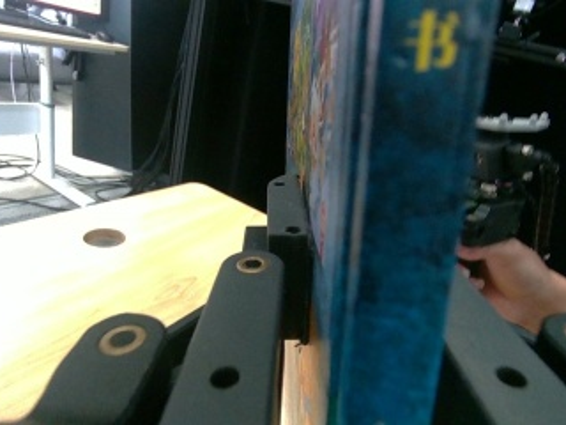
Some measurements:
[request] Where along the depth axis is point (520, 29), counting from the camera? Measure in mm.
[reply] 1067mm from the camera.
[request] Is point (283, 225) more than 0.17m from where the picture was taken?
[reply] Nope.
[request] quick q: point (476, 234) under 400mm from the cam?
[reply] Yep.
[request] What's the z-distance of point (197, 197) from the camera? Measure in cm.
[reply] It's roughly 64.1cm from the lens.
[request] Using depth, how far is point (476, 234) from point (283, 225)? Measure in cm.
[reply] About 21.4cm apart.
